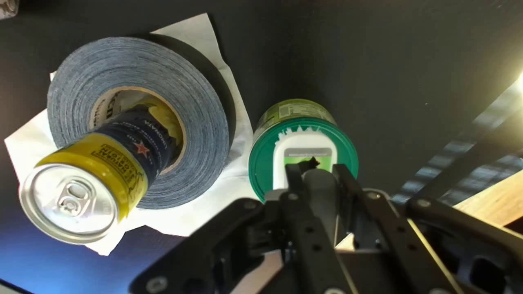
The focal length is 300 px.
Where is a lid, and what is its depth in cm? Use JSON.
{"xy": [68, 202], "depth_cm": 16.6}
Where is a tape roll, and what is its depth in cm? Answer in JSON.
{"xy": [157, 66], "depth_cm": 22.8}
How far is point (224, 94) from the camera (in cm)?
26.0
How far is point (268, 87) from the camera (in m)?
0.279
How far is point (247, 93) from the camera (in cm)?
28.2
